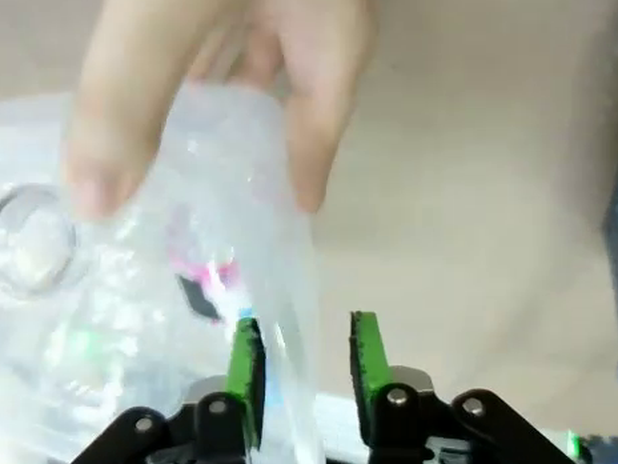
Q1. What's the distance from my viewpoint to pixel (380, 114)? (Unit: m)
A1. 0.301 metres

Q2. What's the distance from my viewpoint to pixel (576, 139)? (Unit: m)
A2. 0.273 metres

Q3. What's the distance from my viewpoint to pixel (481, 151)? (Unit: m)
A3. 0.298 metres

Q4. What's the distance from my viewpoint to pixel (346, 386)? (Unit: m)
A4. 0.506 metres

Q5. What's the distance from my viewpoint to pixel (426, 195)? (Unit: m)
A5. 0.331 metres

Q6. What's the distance from my viewpoint to pixel (488, 91)? (Unit: m)
A6. 0.272 metres

Q7. Find the depth of pixel (212, 434). (Unit: m)
A7. 0.096 metres

Q8. Give an estimate of the distance between pixel (380, 114) and pixel (426, 195). (Unit: m)
A8. 0.069 metres

